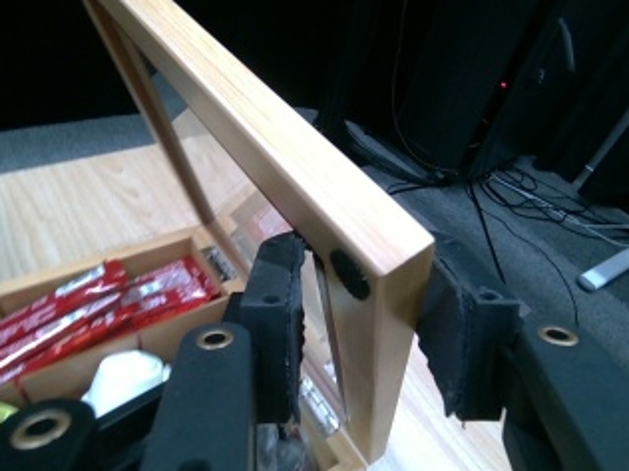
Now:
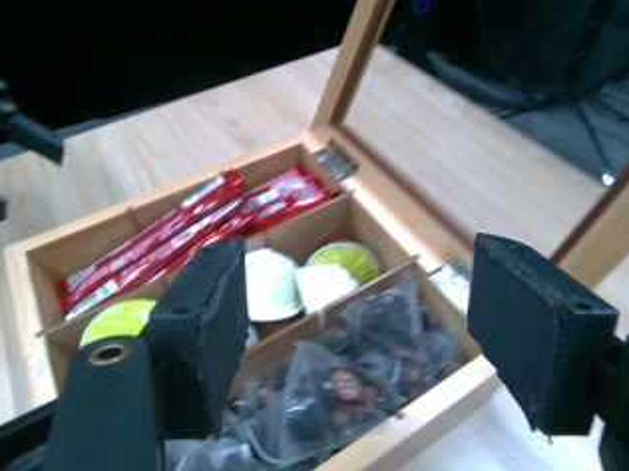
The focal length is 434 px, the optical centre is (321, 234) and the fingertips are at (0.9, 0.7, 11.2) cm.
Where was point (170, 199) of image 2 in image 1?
[42, 287]
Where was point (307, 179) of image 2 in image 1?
[192, 273]
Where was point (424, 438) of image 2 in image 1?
out of view
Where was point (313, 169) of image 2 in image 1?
[200, 264]
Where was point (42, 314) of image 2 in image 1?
out of view
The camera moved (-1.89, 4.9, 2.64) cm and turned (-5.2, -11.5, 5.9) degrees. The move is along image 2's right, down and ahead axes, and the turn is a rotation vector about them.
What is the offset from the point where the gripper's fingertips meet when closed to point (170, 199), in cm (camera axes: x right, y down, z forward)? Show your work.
Match in image 1: (42, 287)
Lens distortion: small
Without the rotation = (42, 287) rotated by (5.2, 11.5, -5.9) degrees = (158, 265)
Disparity in y = 265 − 199 = 66 px
Pixels from centre = 265 − 234 = 31 px
Depth = (focal length × move down − pixels from centre × move ahead) / disparity = (434 × 4.9 − 31 × 2.64) / 66 = (2126.6 − 81.84) / 66 = 2044.76 / 66 = 31.0 cm
Right of the camera = (x − centre x) × depth / focal length = (170 − 321) × 31.0 / 434 = -10.8 cm
Down from the camera = (y − centre y) × depth / focal length = (199 − 234) × 31.0 / 434 = -2.5 cm
From the fingertips = (right, down, depth) − fingertips = (-10.8, -2.5, 31.0) − (0.9, 0.7, 11.2) = (-11.7, -3.2, 19.8) cm
Would the fingertips close on that exact spot? no
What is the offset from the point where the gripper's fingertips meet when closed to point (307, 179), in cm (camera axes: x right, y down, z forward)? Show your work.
Match in image 1: (192, 273)
Lens distortion: small
Without the rotation = (192, 273) rotated by (5.2, 11.5, -5.9) degrees = (285, 241)
Disparity in y = 241 − 179 = 62 px
Pixels from centre = 241 − 234 = 7 px
Depth = (focal length × move down − pixels from centre × move ahead) / disparity = (434 × 4.9 − 7 × 2.64) / 62 = (2126.6 − 18.48) / 62 = 2108.12 / 62 = 34.0 cm
Right of the camera = (x − centre x) × depth / focal length = (307 − 321) × 34.0 / 434 = -1.1 cm
Down from the camera = (y − centre y) × depth / focal length = (179 − 234) × 34.0 / 434 = -4.3 cm
From the fingertips = (right, down, depth) − fingertips = (-1.1, -4.3, 34.0) − (0.9, 0.7, 11.2) = (-2.0, -5.0, 22.8) cm
Would the fingertips close on that exact spot? no
